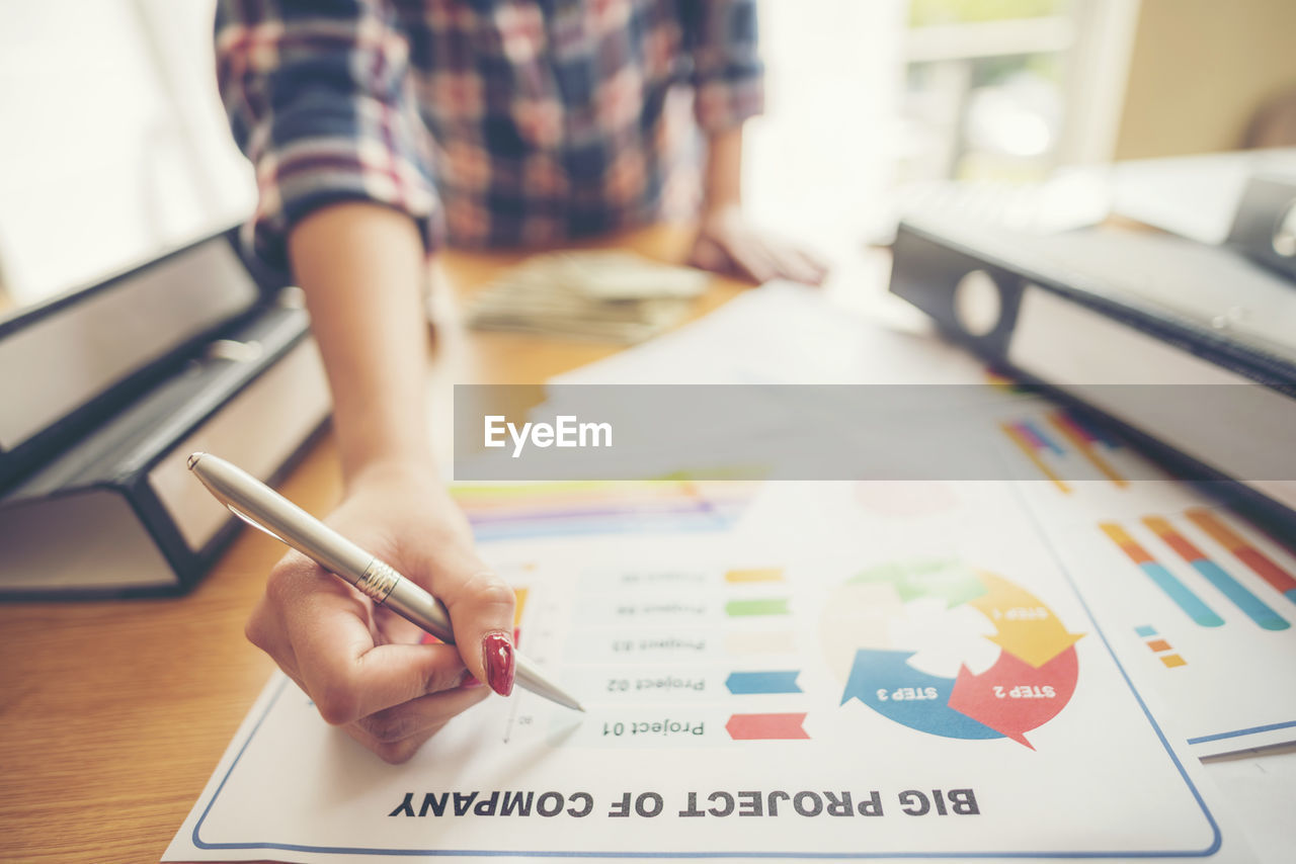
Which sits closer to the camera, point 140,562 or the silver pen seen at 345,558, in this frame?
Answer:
The silver pen seen at 345,558, by the look of it.
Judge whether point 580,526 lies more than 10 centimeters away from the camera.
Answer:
yes
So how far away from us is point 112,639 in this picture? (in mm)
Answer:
The camera is 278 millimeters from point 112,639.
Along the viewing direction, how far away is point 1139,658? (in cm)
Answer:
It's about 23.5 centimeters away.
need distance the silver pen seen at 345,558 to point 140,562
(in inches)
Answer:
Roughly 4.8 inches.
